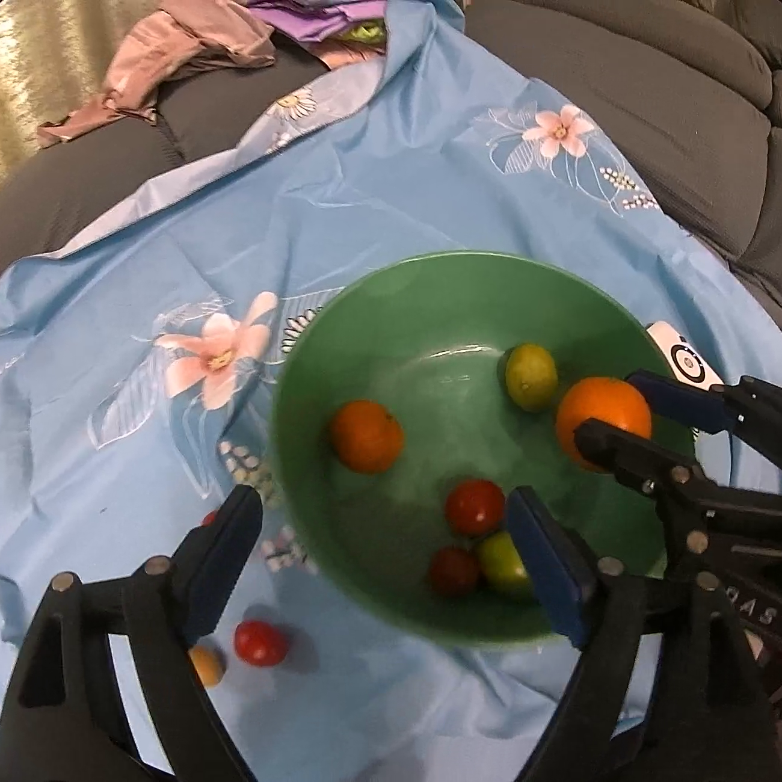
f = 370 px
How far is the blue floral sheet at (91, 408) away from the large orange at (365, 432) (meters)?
0.237 m

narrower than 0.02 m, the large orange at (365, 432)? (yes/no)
no

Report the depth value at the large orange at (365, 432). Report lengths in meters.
0.193 m

